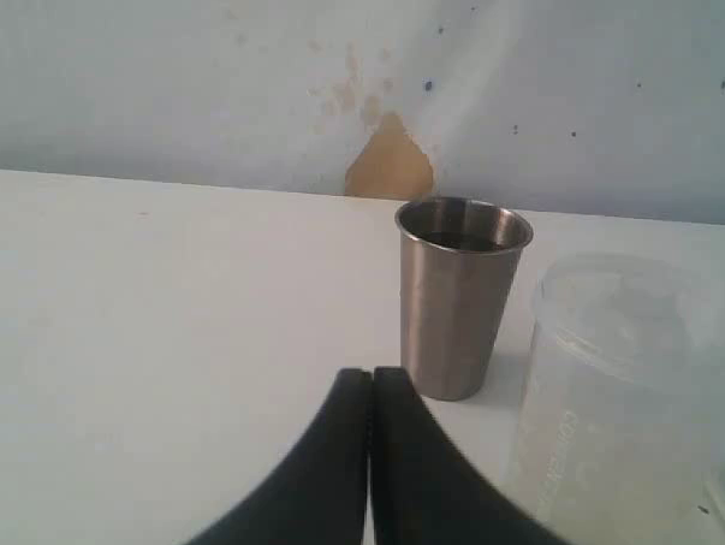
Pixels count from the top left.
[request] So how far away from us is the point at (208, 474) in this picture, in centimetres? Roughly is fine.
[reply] 35
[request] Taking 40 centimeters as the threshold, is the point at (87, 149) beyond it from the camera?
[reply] yes
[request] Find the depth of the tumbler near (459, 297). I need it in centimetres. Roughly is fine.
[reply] 36
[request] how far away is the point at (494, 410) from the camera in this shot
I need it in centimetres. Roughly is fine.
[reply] 41
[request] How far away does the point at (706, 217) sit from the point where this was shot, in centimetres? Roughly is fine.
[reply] 74
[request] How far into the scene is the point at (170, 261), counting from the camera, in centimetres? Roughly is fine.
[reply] 56
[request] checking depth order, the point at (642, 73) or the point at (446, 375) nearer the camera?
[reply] point at (446, 375)
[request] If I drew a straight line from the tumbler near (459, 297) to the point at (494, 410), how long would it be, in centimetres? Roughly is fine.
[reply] 10
